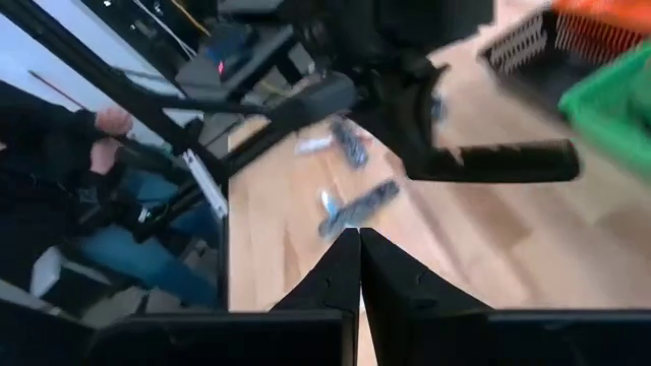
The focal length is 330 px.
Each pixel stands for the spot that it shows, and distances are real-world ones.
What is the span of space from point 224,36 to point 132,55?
2622mm

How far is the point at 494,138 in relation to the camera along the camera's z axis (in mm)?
422

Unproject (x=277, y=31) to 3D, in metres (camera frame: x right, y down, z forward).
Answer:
(-0.164, -0.457, 0.990)

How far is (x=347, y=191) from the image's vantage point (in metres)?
0.51

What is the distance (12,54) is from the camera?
9.688 feet

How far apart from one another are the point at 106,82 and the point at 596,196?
0.70 m

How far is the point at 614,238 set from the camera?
0.29 m

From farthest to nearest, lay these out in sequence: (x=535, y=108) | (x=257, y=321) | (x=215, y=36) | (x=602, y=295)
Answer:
(x=215, y=36), (x=535, y=108), (x=602, y=295), (x=257, y=321)

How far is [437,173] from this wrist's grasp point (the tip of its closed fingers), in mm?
162

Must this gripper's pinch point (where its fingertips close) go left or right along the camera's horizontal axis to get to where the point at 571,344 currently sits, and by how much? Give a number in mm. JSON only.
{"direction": "right", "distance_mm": 16}

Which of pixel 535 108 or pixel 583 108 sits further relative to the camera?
pixel 535 108

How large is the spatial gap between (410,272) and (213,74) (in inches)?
44.51

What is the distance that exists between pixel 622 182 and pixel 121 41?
387.5 cm

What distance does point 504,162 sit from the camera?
21.5 cm

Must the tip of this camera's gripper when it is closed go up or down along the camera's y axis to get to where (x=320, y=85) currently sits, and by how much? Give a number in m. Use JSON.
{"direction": "up", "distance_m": 0.072}

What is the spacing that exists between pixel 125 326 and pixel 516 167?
224 mm

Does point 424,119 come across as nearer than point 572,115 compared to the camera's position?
Yes

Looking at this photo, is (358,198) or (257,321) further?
(358,198)

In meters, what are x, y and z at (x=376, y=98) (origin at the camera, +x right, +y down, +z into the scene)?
(0.030, -0.055, 0.215)

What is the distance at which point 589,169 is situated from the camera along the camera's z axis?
336 mm

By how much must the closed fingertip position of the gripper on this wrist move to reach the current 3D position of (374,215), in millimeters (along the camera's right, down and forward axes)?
(49, 26, 345)

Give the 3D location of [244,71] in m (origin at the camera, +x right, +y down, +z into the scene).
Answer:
(-0.249, -0.318, 0.944)

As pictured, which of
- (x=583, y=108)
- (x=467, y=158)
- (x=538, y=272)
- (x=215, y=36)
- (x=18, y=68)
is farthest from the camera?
(x=18, y=68)

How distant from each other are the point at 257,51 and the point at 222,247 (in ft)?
2.09

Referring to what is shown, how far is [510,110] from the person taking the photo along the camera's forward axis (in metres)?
0.44

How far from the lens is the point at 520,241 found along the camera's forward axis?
33.1 centimetres

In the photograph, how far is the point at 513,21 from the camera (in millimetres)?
538
